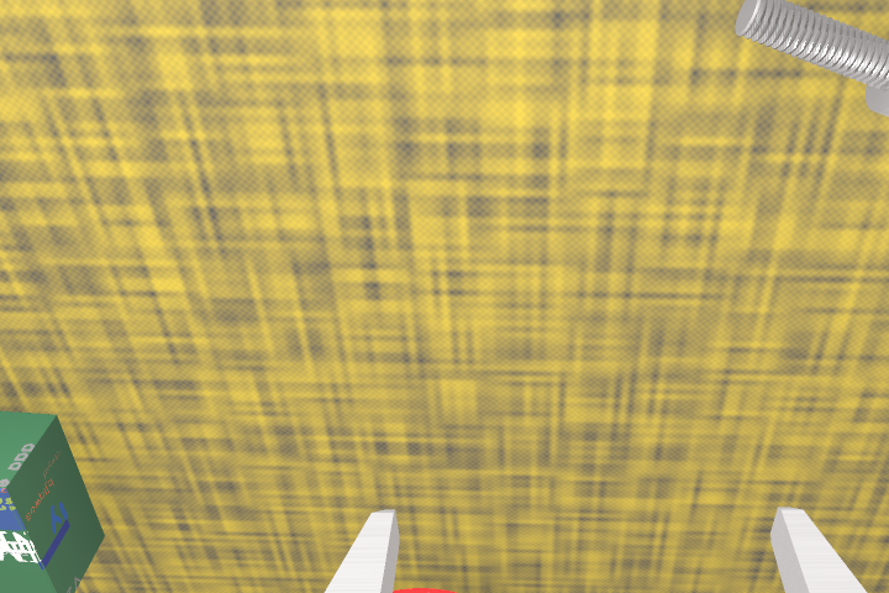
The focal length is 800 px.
Question: Is the gap between the fingertips and the bolt at (857, 54) smaller than 0.059 m? Write 1 for yes and 0 for no.
Answer: 0

Question: Looking at this frame, how far are the fingertips from point (424, 437)?
Answer: 0.186 m

Question: So is point (813, 66) left of the fingers, or right of them?
Answer: right

